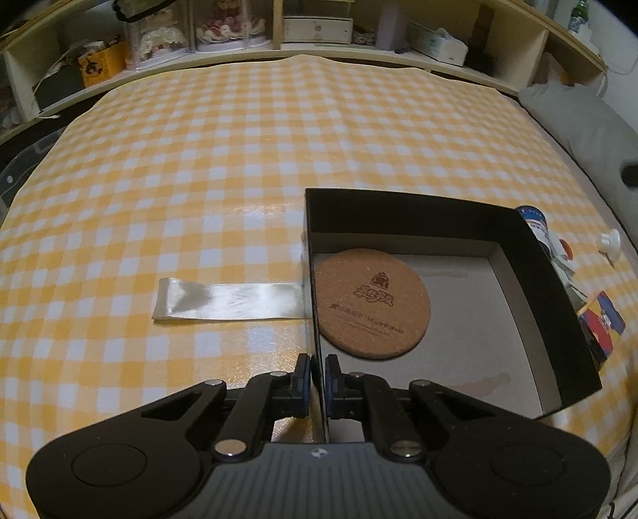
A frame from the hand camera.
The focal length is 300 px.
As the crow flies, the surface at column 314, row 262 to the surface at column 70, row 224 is 27.9 cm.
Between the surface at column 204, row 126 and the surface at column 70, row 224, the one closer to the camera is the surface at column 70, row 224.
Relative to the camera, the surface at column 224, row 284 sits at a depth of 22.6 cm.
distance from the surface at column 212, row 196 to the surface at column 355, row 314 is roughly 18.5 cm
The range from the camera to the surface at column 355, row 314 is 21.7 cm.
